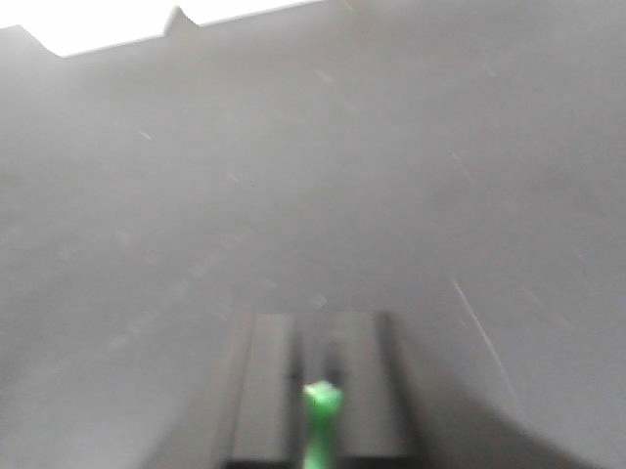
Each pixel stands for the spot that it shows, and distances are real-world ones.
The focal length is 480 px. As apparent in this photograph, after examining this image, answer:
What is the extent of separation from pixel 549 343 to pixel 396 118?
148mm

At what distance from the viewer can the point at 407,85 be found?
0.962 feet

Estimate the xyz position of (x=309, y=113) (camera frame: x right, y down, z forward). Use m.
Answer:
(-0.003, -0.067, 0.307)

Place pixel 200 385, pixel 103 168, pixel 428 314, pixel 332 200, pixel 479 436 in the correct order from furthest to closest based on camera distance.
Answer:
1. pixel 103 168
2. pixel 332 200
3. pixel 200 385
4. pixel 428 314
5. pixel 479 436

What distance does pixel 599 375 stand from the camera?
169 millimetres

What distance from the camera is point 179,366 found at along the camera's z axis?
225 mm

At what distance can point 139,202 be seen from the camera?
0.306 metres

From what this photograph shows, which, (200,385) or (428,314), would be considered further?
(200,385)

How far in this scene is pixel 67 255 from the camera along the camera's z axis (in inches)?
11.66

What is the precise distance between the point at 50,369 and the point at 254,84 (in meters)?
0.219

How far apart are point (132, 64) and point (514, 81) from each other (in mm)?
315

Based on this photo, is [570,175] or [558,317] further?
[570,175]

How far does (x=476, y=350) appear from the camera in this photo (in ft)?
0.614

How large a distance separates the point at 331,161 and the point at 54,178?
21.1cm

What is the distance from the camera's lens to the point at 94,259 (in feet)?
0.941

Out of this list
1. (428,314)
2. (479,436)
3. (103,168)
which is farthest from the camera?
(103,168)

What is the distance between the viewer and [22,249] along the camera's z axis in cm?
31.2

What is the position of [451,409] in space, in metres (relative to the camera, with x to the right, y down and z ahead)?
(0.020, 0.028, 0.072)

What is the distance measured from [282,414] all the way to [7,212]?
344mm

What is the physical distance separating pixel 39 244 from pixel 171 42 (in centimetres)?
21.4

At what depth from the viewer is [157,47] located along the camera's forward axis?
42.9 centimetres

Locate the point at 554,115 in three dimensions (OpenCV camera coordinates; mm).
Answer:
(120, -52, 244)

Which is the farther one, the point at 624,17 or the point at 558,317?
the point at 624,17
